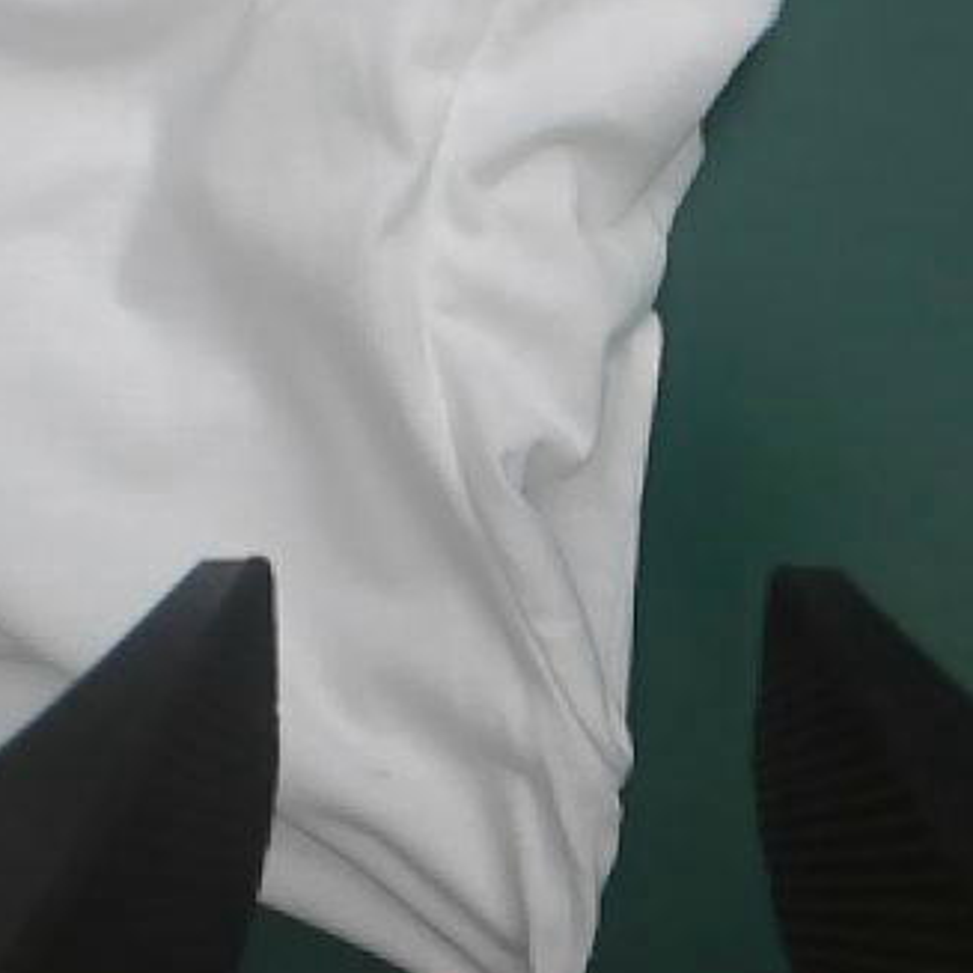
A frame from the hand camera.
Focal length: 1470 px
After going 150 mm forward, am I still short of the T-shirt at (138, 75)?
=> yep
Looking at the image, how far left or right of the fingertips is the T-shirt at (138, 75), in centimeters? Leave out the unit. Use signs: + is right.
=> -8.2
